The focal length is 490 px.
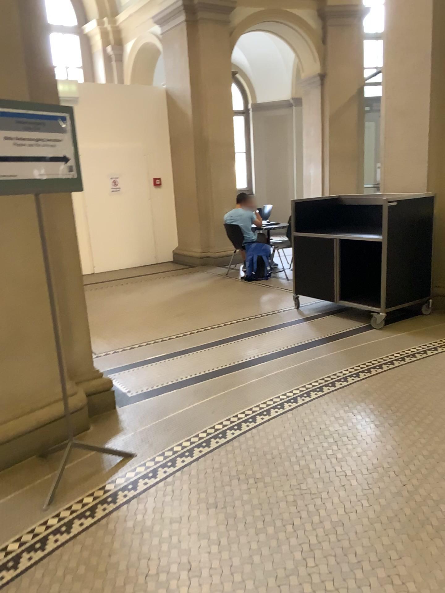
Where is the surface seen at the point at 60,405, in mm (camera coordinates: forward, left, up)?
(2873, 950, -644)

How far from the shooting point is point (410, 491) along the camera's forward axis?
7.35 feet

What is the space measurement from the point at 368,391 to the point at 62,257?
7.05ft

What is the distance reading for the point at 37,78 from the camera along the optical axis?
279 cm

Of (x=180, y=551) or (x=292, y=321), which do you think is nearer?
(x=180, y=551)

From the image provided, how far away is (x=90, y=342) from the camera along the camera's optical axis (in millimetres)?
4551

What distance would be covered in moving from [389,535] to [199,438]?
116cm

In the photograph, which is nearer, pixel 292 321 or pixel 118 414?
pixel 118 414

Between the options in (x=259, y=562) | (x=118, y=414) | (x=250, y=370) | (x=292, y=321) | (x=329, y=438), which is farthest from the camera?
(x=292, y=321)

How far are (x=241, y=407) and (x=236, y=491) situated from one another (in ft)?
2.87

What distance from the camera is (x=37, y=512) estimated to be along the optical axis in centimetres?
224

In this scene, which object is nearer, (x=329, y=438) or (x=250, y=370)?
(x=329, y=438)

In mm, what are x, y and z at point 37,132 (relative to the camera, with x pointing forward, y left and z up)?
(2238, 845, 738)

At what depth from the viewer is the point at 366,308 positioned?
4855mm

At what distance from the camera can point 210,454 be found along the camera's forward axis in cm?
263

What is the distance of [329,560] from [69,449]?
155 cm

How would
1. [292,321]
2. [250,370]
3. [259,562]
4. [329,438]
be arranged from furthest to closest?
1. [292,321]
2. [250,370]
3. [329,438]
4. [259,562]

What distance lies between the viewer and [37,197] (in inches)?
106

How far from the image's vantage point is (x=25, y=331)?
273 centimetres

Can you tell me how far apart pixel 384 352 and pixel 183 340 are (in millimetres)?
1795

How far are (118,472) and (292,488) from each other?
34.6 inches

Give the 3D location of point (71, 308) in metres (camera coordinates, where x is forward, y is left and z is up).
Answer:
(3.10, 0.95, -0.08)

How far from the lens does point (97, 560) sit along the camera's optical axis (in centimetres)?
193
